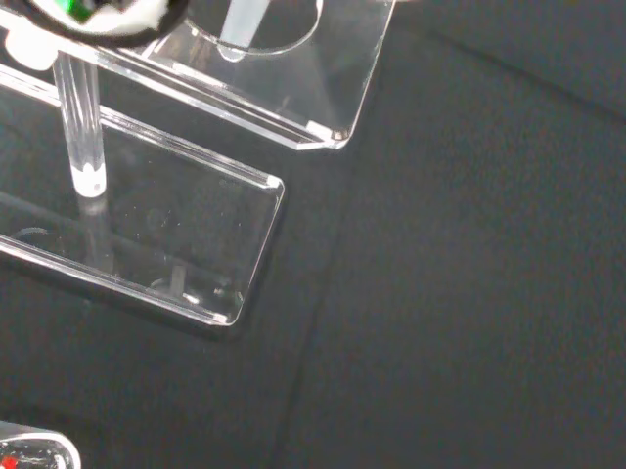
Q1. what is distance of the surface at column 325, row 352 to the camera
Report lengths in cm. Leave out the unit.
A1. 34.0

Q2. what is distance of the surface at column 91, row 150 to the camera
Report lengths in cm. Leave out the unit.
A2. 28.5

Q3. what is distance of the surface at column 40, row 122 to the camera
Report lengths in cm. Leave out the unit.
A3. 33.9

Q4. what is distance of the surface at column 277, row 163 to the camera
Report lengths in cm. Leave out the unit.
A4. 37.5

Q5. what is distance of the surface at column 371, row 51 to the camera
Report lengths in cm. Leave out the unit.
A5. 18.1

